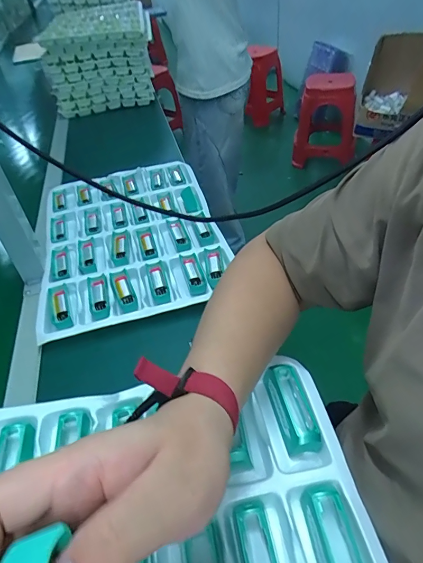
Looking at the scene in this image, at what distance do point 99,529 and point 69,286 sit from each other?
51.5 centimetres

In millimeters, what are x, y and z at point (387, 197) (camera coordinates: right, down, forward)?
(128, -61, 280)

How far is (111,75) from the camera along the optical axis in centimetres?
124.5

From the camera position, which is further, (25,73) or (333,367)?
(25,73)

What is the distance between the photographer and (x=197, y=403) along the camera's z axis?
0.739 feet

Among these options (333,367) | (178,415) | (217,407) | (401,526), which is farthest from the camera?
(333,367)

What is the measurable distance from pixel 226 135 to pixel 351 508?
1.289 metres

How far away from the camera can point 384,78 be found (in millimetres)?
1731

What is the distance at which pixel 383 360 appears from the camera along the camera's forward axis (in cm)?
30.0

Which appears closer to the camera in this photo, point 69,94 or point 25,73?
point 69,94

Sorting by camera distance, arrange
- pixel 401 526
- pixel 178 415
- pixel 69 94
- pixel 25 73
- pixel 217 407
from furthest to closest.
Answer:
pixel 25 73
pixel 69 94
pixel 401 526
pixel 217 407
pixel 178 415

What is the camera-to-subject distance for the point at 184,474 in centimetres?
17.1

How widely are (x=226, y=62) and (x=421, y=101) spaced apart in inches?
30.28

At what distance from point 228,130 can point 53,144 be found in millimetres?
614

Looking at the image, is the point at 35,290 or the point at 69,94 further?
the point at 69,94

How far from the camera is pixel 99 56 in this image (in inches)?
47.23

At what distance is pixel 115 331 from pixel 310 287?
0.306m

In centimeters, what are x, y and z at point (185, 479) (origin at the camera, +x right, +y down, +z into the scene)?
(-1.1, 8.7, 16.9)

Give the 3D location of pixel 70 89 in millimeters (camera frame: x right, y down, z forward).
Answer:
(-459, -623, 1249)

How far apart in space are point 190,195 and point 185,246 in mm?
170

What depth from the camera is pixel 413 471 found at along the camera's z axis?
26.7 centimetres

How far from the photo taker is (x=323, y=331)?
1.860ft

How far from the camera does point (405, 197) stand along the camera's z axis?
0.262 metres
